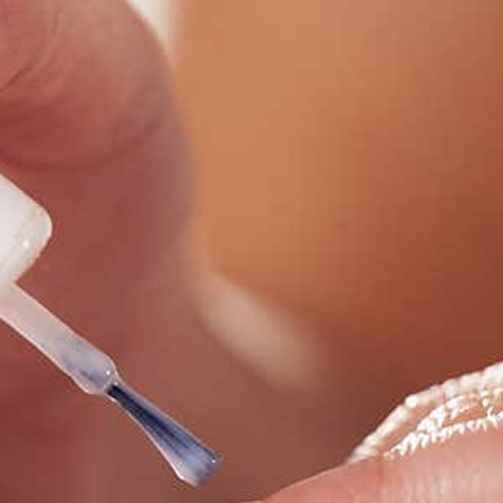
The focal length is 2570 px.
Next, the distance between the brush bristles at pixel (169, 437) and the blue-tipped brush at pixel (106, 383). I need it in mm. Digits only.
8

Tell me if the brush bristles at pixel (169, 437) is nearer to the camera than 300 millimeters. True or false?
true

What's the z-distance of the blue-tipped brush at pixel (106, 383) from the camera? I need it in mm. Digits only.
235

